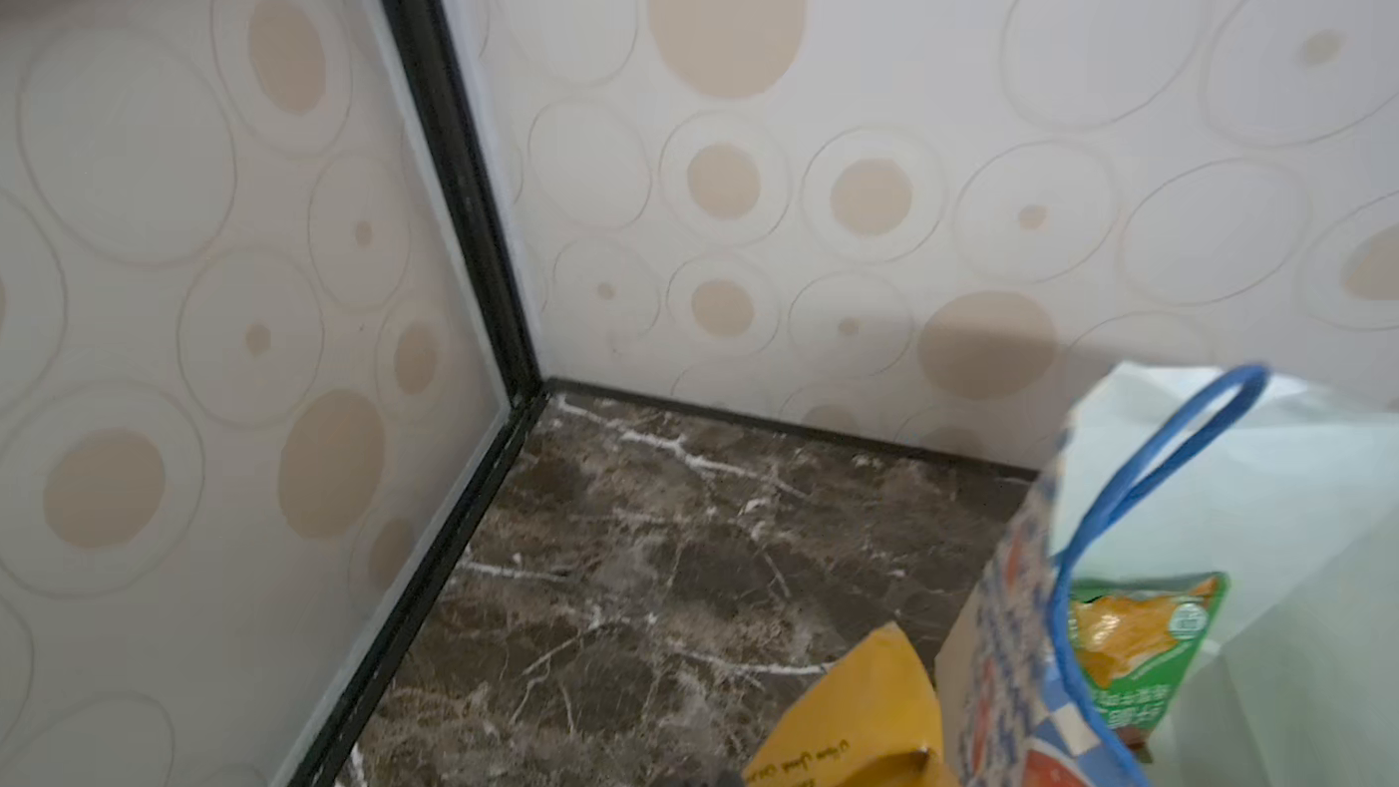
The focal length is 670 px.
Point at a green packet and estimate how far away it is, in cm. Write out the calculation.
Pixel: (1136, 628)
Edge pixels: (1147, 580), (1154, 725)
Span in the image = √((1154 - 1147)² + (725 - 580)²) = 145 px
Actual span ≈ 8.6 cm
Distance from the camera = focal length · actual span / span in the image = 670 · 8.6 / 145 = 39.7 cm
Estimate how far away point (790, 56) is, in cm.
44.2
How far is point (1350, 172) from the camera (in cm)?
40.0
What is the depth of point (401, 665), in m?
0.493
